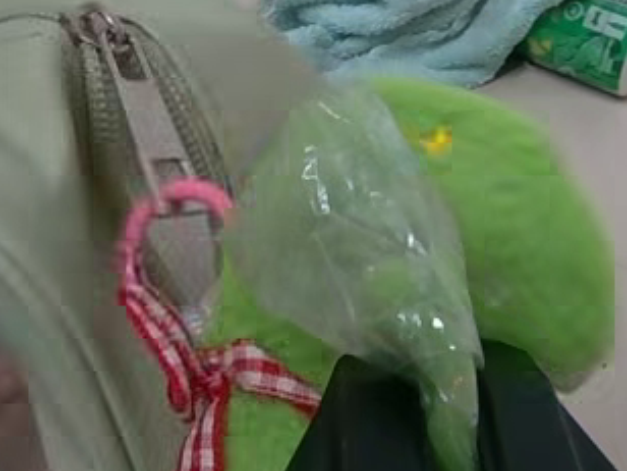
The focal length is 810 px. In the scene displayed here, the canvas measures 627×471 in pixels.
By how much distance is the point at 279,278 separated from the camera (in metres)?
0.089

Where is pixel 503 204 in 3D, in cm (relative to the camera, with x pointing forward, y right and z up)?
(9.1, 2.2, 0.3)

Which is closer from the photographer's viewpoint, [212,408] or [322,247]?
[322,247]

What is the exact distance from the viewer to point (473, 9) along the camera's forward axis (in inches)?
16.27

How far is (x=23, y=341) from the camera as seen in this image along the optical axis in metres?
0.125

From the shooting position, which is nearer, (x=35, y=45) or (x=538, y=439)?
(x=538, y=439)

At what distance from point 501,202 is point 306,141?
24mm

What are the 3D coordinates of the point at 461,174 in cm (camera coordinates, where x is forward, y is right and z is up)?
(9.1, 1.7, 0.7)

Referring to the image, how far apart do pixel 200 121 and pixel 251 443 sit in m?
0.051

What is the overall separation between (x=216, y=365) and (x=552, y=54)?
14.48 inches

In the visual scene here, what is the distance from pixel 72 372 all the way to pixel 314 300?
5.7 centimetres

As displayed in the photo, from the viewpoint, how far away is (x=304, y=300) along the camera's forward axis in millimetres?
84

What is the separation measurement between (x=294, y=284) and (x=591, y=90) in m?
0.390

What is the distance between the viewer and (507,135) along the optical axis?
98 millimetres

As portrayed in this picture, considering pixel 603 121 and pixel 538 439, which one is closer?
pixel 538 439

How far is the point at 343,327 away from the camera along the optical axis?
0.263ft

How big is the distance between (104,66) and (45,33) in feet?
0.042

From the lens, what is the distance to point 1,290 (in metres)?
0.120

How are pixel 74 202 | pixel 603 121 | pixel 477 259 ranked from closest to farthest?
pixel 477 259 < pixel 74 202 < pixel 603 121

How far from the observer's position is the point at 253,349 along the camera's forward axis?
10.2 centimetres

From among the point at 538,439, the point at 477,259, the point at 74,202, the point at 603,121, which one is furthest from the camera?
the point at 603,121

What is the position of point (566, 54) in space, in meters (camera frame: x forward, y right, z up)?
(0.421, 0.133, 0.095)

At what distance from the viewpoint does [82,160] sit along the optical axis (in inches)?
4.85
